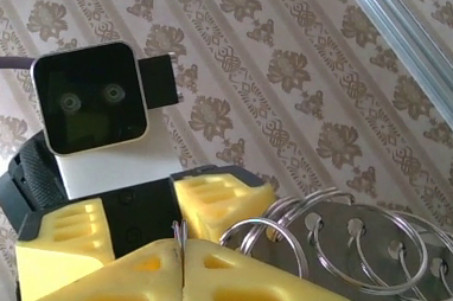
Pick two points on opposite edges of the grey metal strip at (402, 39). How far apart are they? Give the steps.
Real size ≈ 5.4 cm
Opposite edges: (391, 48), (421, 25)
Size in the image = √((421 - 391)² + (48 - 25)²) = 38 px
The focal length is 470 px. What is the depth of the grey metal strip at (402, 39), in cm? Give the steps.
Distance = focal length · real size / size in the image = 470 · 5.4 / 38 = 66.8 cm
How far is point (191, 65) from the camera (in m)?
0.73
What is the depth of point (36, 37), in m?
0.74
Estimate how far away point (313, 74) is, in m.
0.72
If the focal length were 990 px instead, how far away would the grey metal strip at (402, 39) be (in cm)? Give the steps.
Distance = focal length · real size / size in the image = 990 · 5.4 / 38 = 140.7 cm
